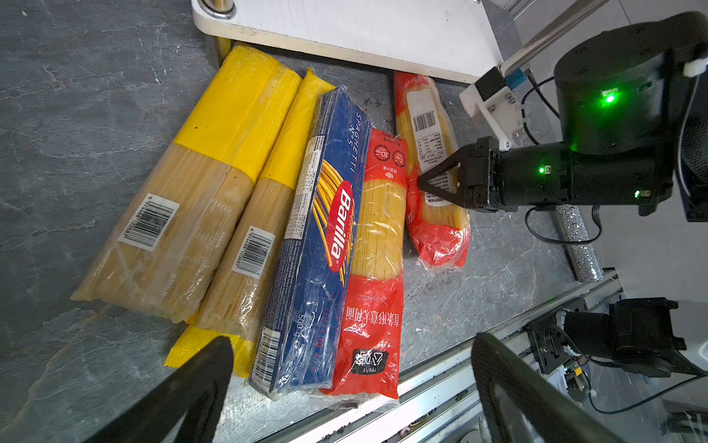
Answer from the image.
camera depth of the spot at (x=602, y=17): 23.4 inches.
the spot at (x=161, y=390) camera depth: 2.6 inches.
the spot at (x=351, y=400) observed depth: 9.3 inches.
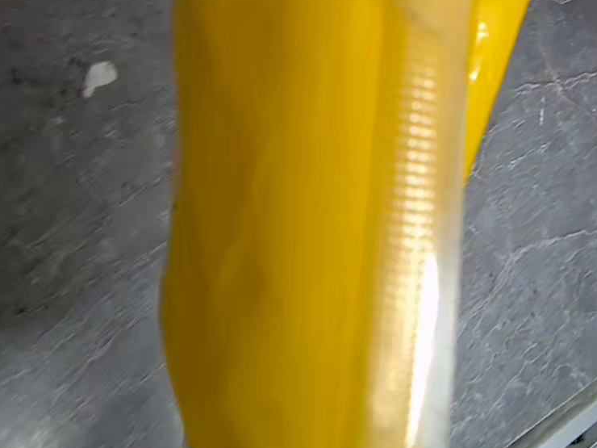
camera depth of the spot at (x=547, y=30): 10.2 inches.
the spot at (x=532, y=60) camera depth: 10.1 inches.
the spot at (x=461, y=365) observed depth: 9.8 inches.
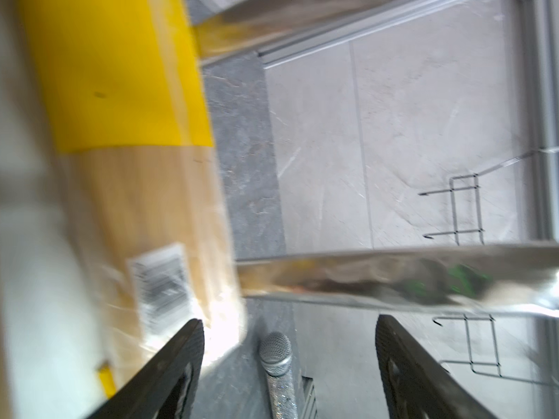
camera depth of the spot at (x=432, y=31): 15.9 inches.
the spot at (x=219, y=340) camera depth: 5.4 inches.
the spot at (x=109, y=21) observed depth: 4.1 inches.
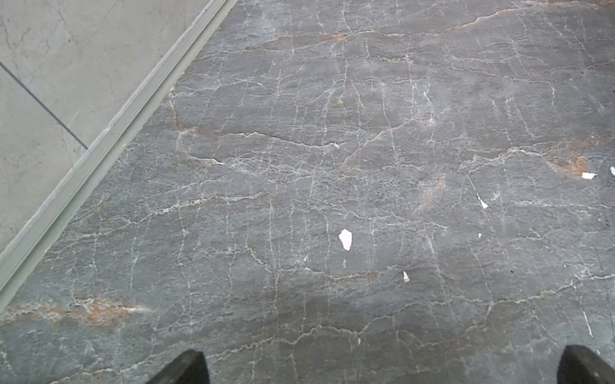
camera depth of the spot at (x=417, y=336): 5.8 inches.
the spot at (x=115, y=123) camera depth: 13.6 inches.
the spot at (x=396, y=247) observed depth: 6.7 inches.
